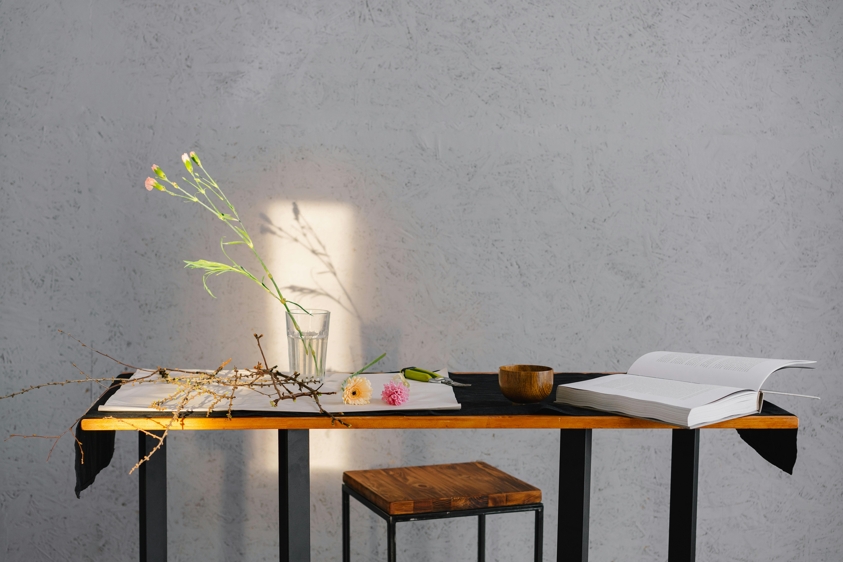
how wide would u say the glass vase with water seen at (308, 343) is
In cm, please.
8.0 cm

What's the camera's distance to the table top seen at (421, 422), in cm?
136.1 cm

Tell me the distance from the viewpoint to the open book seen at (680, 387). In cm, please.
143.6 cm

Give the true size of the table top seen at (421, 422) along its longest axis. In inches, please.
48.3 in

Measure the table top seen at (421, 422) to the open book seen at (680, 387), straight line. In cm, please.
48.0 cm

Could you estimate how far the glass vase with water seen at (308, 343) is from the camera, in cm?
155.9 cm

